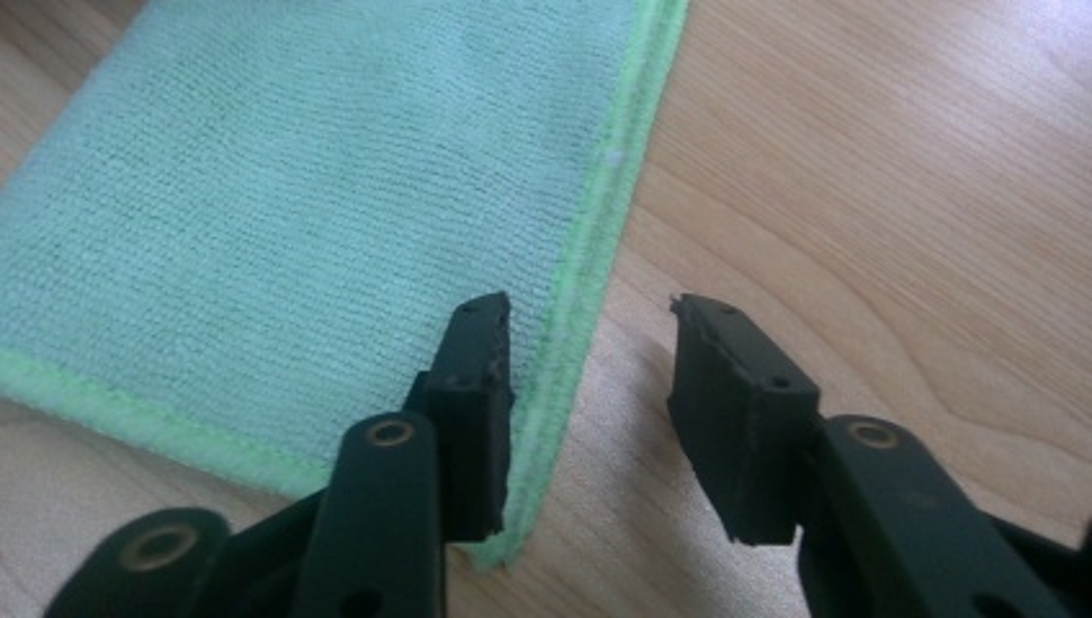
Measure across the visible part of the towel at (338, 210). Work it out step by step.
True size ≈ 12.2 cm
Opposite edges: (53, 128), (604, 288)
Size in pixels = √((604 - 53)² + (288 - 128)²) = 574 px
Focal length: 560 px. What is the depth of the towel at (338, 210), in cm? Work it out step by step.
Distance = focal length · true size / size in pixels = 560 · 12.2 / 574 = 11.9 cm
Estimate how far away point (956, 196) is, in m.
0.133
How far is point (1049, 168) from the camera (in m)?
0.137
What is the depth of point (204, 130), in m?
0.119
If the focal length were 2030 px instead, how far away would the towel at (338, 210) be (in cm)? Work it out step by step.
Distance = focal length · true size / size in pixels = 2030 · 12.2 / 574 = 43.1 cm
